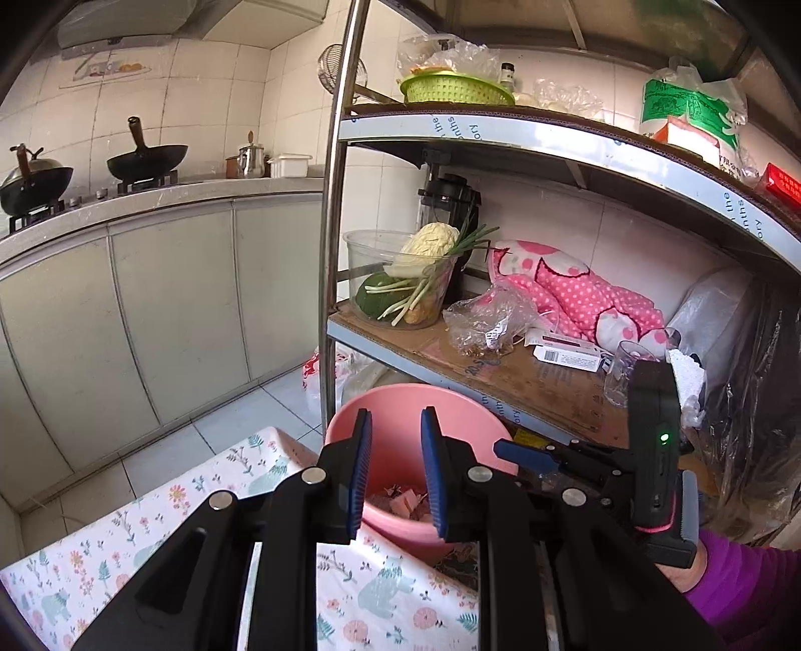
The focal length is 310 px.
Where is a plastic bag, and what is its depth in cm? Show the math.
Pixel: (485, 320)
Opposite edges: (451, 343), (533, 301)
Size in the image = sqrt((533 - 451)^2 + (343 - 301)^2) = 92 px
Physical size: about 14.7 cm
Distance from the camera = focal length * physical size / size in the image = 310 * 14.7 / 92 = 49.5 cm
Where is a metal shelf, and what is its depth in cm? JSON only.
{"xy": [505, 363], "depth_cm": 50.3}
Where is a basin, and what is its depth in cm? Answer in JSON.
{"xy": [401, 415], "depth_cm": 44.2}
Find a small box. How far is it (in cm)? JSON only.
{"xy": [565, 353], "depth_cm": 50.2}
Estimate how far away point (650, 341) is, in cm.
47.2
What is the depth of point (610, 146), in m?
0.245
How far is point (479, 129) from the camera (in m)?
0.332
